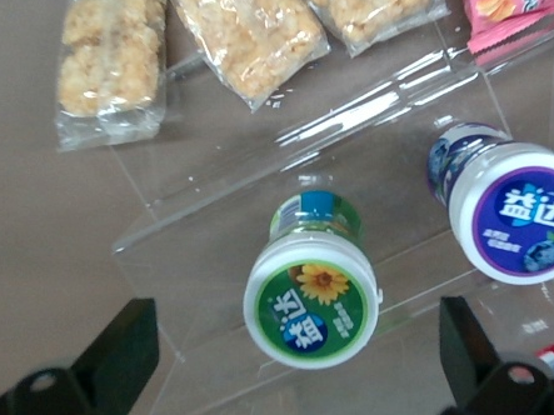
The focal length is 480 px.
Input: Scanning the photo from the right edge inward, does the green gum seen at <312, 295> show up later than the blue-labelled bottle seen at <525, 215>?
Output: Yes
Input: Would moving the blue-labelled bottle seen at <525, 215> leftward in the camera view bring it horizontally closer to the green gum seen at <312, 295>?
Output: Yes
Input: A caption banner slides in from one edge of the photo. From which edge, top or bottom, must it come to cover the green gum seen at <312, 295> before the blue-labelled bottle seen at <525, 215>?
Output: Bottom
